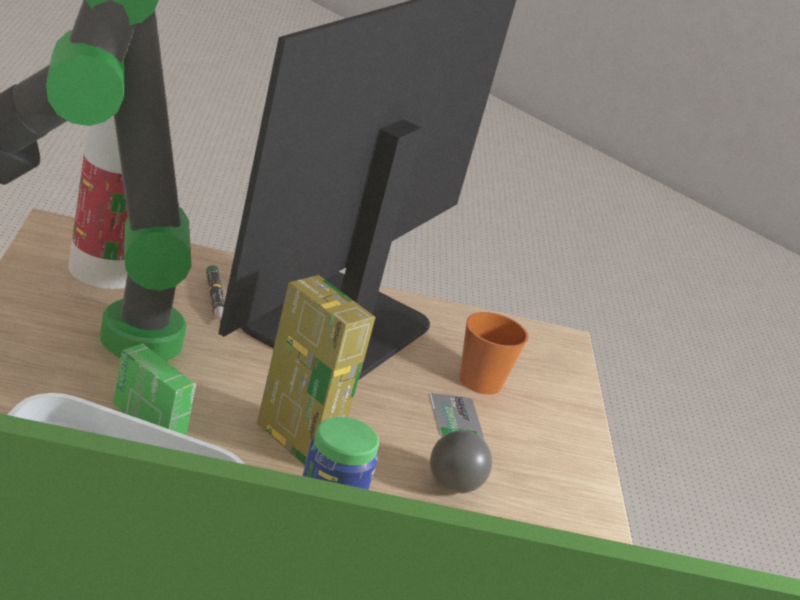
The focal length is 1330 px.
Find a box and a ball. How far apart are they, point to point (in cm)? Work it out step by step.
Box: at (153, 389), depth ≈ 136.3 cm
Ball: at (461, 461), depth ≈ 138.3 cm
Offset across the image ≈ 32.6 cm
Depth offset = 138.3 − 136.3 = 2.0 cm
Straight-line distance = √(offset across the image² + depth offset²) = √(32.6² + 2.0²) = 32.7 cm
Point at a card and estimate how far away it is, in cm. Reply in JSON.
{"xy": [455, 414], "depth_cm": 155.4}
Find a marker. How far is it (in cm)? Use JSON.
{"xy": [215, 290], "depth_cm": 163.8}
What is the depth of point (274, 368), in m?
1.403
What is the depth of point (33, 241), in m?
1.667
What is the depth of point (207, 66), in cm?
459.5
